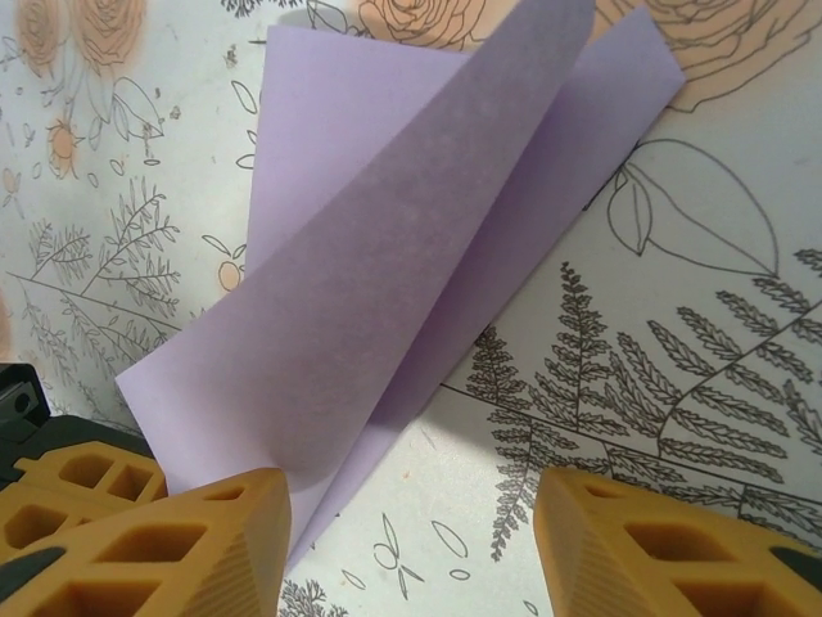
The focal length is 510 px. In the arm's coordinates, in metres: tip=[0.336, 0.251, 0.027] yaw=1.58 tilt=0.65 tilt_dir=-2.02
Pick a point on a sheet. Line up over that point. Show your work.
Sheet: at (424, 243)
Going straight down, the gripper lands at: (451, 463)
Error right in the picture ≈ 0.009 m, ignoring height (the point only appears left of the landing spot because of the viewpoint)
Error up in the picture ≈ 0.046 m
Picture right, in the arm's axes = (cos(yaw), sin(yaw)) = (cos(1.58), sin(1.58)) = (-0.009, 1.000)
Picture up, in the arm's axes = (-sin(yaw), cos(yaw)) = (-1.000, -0.009)
Move = error right · picture right + error up · picture up = 0.009 · (-0.009, 1.000) + 0.046 · (-1.000, -0.009) = (-0.046, 0.009) m
Target = tip + move = (0.336, 0.251) + (-0.046, 0.009) = (0.290, 0.260) m
Distance to move = √((-0.046)² + 0.009²) = 0.047 m
Lined up to begin with (within 0.02 m)? 0.047 ≥ 0.02, so no
